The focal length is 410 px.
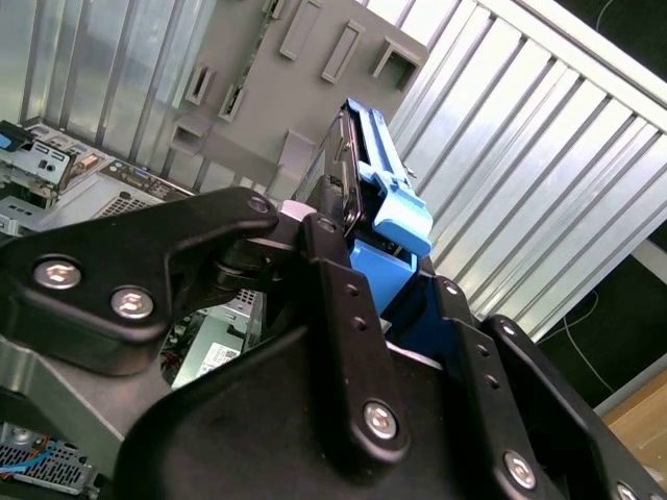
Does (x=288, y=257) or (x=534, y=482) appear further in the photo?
(x=288, y=257)

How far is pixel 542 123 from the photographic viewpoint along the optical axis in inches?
18.03

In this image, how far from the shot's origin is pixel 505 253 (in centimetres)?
54.3

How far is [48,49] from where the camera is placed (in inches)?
16.60

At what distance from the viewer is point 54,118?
457 millimetres

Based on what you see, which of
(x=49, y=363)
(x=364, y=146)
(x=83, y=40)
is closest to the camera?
(x=49, y=363)

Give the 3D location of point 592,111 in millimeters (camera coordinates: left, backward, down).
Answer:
(-287, -451, -150)

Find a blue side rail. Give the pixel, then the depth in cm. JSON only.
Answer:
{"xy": [402, 213], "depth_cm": 13.5}

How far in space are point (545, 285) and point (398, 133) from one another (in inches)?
11.98

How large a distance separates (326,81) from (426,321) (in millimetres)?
370

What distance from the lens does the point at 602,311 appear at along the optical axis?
159.6 cm

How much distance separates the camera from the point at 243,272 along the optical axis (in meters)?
0.106

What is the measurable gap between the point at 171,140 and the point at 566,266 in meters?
0.518

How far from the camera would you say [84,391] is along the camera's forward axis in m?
0.062

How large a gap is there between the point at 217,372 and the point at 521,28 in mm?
468

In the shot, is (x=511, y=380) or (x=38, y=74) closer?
(x=511, y=380)

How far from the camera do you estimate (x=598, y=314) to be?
159.9 centimetres

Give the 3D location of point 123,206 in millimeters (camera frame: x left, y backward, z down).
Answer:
(209, -410, -41)
